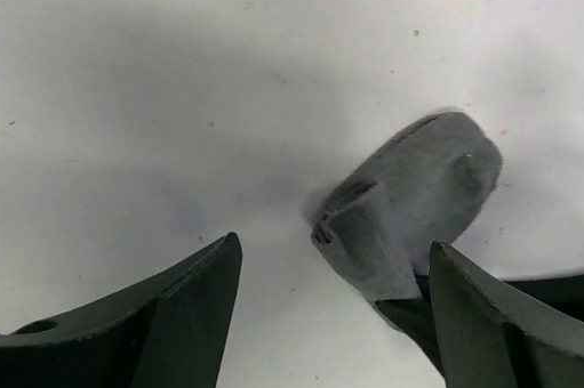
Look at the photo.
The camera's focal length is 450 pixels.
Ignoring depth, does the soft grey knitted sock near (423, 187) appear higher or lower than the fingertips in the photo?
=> higher
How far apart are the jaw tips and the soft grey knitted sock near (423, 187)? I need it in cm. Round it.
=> 12 cm
